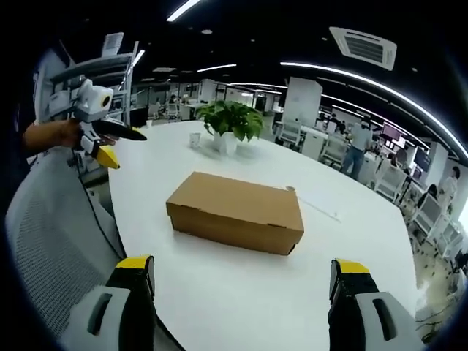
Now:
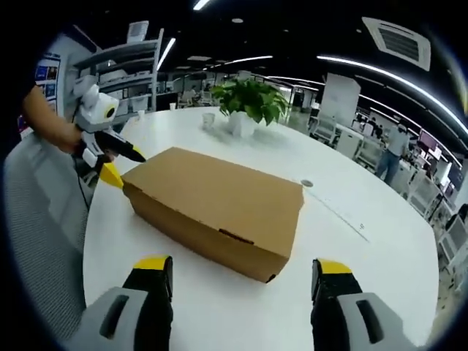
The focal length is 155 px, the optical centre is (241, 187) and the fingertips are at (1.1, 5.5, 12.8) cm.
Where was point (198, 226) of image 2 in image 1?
[241, 224]
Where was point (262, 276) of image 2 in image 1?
[284, 249]
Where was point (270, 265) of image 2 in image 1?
[291, 240]
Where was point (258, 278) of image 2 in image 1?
[281, 253]
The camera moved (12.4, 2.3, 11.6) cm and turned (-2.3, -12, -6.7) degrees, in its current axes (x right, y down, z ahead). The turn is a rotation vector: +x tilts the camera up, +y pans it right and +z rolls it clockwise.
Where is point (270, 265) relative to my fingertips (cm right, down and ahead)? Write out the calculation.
In image 1: (291, 240)
Lens distortion: too large to triangulate
Depth by eye ≈ 16.1 cm
Right of the camera ≈ 3.3 cm
Down from the camera ≈ 9.1 cm
From the fingertips = (right, down, depth) − fingertips = (3.3, 9.1, 16.1) − (1.1, 5.5, 12.8) = (2.2, 3.6, 3.3) cm
If I closed now, would that point be between the fingertips? no
